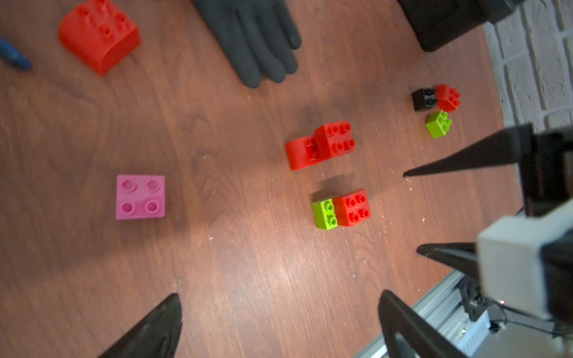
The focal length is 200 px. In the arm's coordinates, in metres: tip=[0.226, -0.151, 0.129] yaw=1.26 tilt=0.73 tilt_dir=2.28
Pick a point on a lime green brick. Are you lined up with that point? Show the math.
Lime green brick: at (438, 123)
Where the gripper would land if lowered vertically: (232, 251)
Gap right in the image: about 0.355 m
Gap up in the image: about 0.181 m
Image right, in the arm's axes = (cos(yaw), sin(yaw)) = (cos(1.26), sin(1.26)) = (0.306, 0.952)
Image up, in the arm's axes = (-sin(yaw), cos(yaw)) = (-0.952, 0.306)
Move = gap right * image right + gap up * image up = 0.355 * (0.306, 0.952) + 0.181 * (-0.952, 0.306) = (-0.064, 0.393) m
Target = tip + move = (0.226, -0.151) + (-0.064, 0.393) = (0.162, 0.242) m
Length of the move = sqrt((-0.064)^2 + 0.393^2) = 0.398 m
Lined up (within 0.02 m)? 0.398 >= 0.02, so no
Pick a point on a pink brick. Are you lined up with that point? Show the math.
Pink brick: at (140, 199)
Where the gripper would land if lowered vertically: (232, 251)
Gap right in the image: about -0.077 m
Gap up in the image: about 0.047 m
Image right, in the arm's axes = (cos(yaw), sin(yaw)) = (cos(1.26), sin(1.26)) = (0.306, 0.952)
Image up, in the arm's axes = (-sin(yaw), cos(yaw)) = (-0.952, 0.306)
Move = gap right * image right + gap up * image up = -0.077 * (0.306, 0.952) + 0.047 * (-0.952, 0.306) = (-0.068, -0.059) m
Target = tip + move = (0.226, -0.151) + (-0.068, -0.059) = (0.158, -0.210) m
Length of the move = sqrt((-0.068)^2 + (-0.059)^2) = 0.090 m
Lined up (within 0.02 m)? 0.090 >= 0.02, so no
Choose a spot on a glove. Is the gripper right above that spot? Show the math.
Glove: at (253, 27)
Where the gripper would land if lowered vertically: (232, 251)
Gap right in the image: about 0.010 m
Gap up in the image: about 0.212 m
Image right, in the arm's axes = (cos(yaw), sin(yaw)) = (cos(1.26), sin(1.26)) = (0.306, 0.952)
Image up, in the arm's axes = (-sin(yaw), cos(yaw)) = (-0.952, 0.306)
Move = gap right * image right + gap up * image up = 0.010 * (0.306, 0.952) + 0.212 * (-0.952, 0.306) = (-0.199, 0.074) m
Target = tip + move = (0.226, -0.151) + (-0.199, 0.074) = (0.027, -0.077) m
Length of the move = sqrt((-0.199)^2 + 0.074^2) = 0.212 m
Lined up (within 0.02 m)? 0.212 >= 0.02, so no
